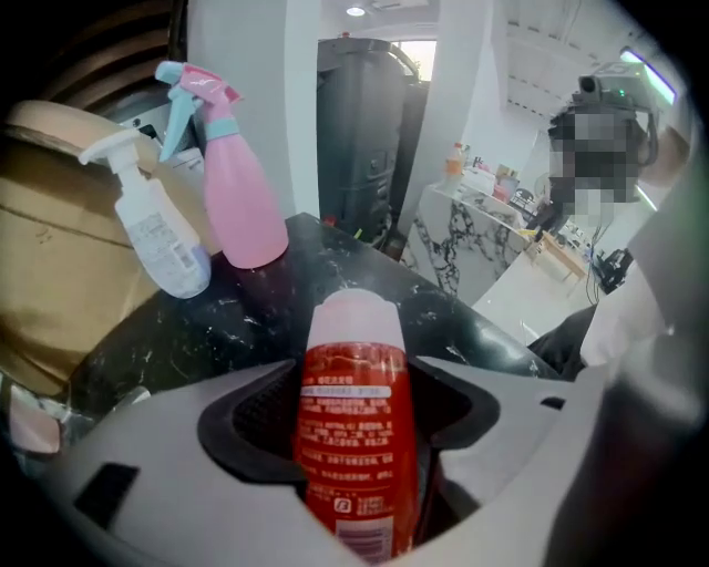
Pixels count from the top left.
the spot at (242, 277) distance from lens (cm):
16.9
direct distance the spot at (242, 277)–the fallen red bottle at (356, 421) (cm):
18.1
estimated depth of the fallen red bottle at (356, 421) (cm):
5.5
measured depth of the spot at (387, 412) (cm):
5.8
